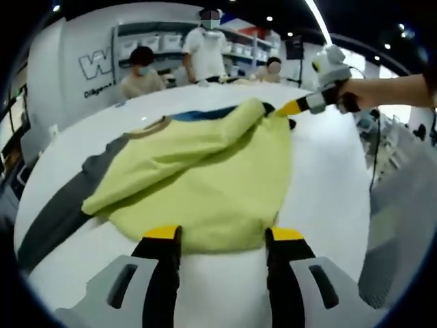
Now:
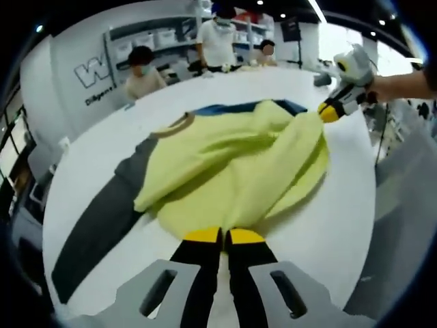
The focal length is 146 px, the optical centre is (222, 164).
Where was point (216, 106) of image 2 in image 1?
[194, 112]
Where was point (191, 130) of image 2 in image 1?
[162, 134]
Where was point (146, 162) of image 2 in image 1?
[110, 162]
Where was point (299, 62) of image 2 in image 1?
[299, 81]
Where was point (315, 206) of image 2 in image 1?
hidden
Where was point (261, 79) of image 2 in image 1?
[255, 92]
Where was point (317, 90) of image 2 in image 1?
hidden
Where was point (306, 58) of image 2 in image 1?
[307, 78]
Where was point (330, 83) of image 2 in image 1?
hidden
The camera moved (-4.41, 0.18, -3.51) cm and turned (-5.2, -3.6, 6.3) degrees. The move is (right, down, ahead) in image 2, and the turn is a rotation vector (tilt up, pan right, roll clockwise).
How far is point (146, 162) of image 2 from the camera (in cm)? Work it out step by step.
In image 1: (110, 162)
Lens distortion: too large to triangulate
Depth by eye: about 25.2 cm
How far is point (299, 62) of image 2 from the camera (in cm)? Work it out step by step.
In image 1: (299, 81)
Lens distortion: too large to triangulate
Depth by eye: about 151.6 cm
